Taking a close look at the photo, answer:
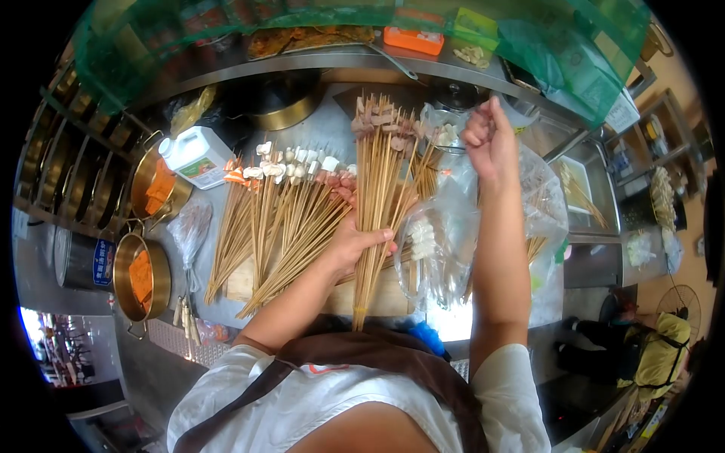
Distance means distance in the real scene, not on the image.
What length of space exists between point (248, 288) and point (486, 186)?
548 millimetres

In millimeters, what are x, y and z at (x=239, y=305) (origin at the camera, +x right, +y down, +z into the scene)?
(-352, 214, 548)

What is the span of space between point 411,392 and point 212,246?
0.64 meters

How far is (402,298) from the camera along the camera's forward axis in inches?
20.46

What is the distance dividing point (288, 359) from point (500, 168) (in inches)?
13.67

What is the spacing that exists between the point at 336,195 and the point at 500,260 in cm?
34.5

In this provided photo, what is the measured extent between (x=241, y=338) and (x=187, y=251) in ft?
1.27

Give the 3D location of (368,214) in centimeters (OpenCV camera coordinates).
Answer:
(0.2, -2.0, 34.7)

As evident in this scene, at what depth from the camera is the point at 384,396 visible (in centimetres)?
18.9

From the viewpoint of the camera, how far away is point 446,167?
600 mm

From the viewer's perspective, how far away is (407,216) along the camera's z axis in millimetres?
469

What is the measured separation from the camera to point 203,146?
42.6 centimetres

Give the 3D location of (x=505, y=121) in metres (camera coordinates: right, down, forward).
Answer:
(0.187, -0.145, 0.251)

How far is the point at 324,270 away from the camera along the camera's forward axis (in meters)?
0.34

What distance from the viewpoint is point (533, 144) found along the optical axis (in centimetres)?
69.4

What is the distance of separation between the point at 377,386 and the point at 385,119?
0.31m

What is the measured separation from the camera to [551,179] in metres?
0.54

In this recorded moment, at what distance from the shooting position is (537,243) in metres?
0.51
